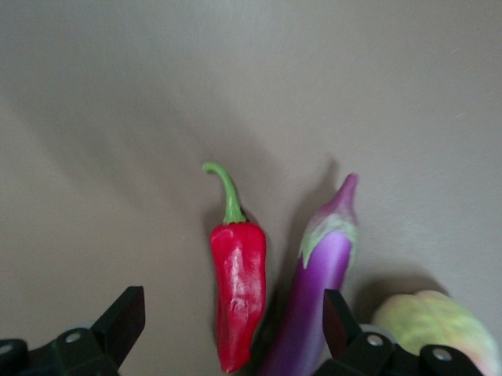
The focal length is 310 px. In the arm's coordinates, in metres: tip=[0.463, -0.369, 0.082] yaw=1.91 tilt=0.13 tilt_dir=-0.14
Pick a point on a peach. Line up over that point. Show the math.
Peach: at (431, 321)
Spot straight below the gripper: (242, 265)
Gap right in the picture ~ 0.132 m
Gap up in the picture ~ -0.041 m
Picture right, in the arm's axes = (cos(yaw), sin(yaw)) = (cos(1.91), sin(1.91)) = (-0.333, 0.943)
Picture up, in the arm's axes = (-sin(yaw), cos(yaw)) = (-0.943, -0.333)
Move = gap right * picture right + gap up * picture up = 0.132 * (-0.333, 0.943) + (-0.041) * (-0.943, -0.333) = (-0.005, 0.138) m
New position = tip + move = (0.463, -0.369) + (-0.005, 0.138) = (0.458, -0.231) m
Distance to move = sqrt((-0.005)**2 + 0.138**2) = 0.138 m
Lined up already (within 0.02 m)? 0.138 >= 0.02, so no
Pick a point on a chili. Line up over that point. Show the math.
Chili: at (238, 282)
Spot straight below the gripper: (242, 265)
Gap right in the picture ~ -0.004 m
Gap up in the picture ~ -0.011 m
Picture right, in the arm's axes = (cos(yaw), sin(yaw)) = (cos(1.91), sin(1.91)) = (-0.333, 0.943)
Picture up, in the arm's axes = (-sin(yaw), cos(yaw)) = (-0.943, -0.333)
Move = gap right * picture right + gap up * picture up = -0.004 * (-0.333, 0.943) + (-0.011) * (-0.943, -0.333) = (0.012, 0.000) m
New position = tip + move = (0.463, -0.369) + (0.012, 0.000) = (0.475, -0.369) m
Distance to move = sqrt(0.012**2 + 0.000**2) = 0.012 m
Lined up already (within 0.02 m)? 0.012 < 0.02, so yes
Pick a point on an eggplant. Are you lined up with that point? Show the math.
Eggplant: at (321, 274)
Spot straight below the gripper: (242, 265)
Gap right in the picture ~ 0.055 m
Gap up in the picture ~ -0.004 m
Picture right, in the arm's axes = (cos(yaw), sin(yaw)) = (cos(1.91), sin(1.91)) = (-0.333, 0.943)
Picture up, in the arm's axes = (-sin(yaw), cos(yaw)) = (-0.943, -0.333)
Move = gap right * picture right + gap up * picture up = 0.055 * (-0.333, 0.943) + (-0.004) * (-0.943, -0.333) = (-0.015, 0.053) m
New position = tip + move = (0.463, -0.369) + (-0.015, 0.053) = (0.448, -0.316) m
Distance to move = sqrt((-0.015)**2 + 0.053**2) = 0.055 m
Lined up (within 0.02 m)? 0.055 >= 0.02, so no
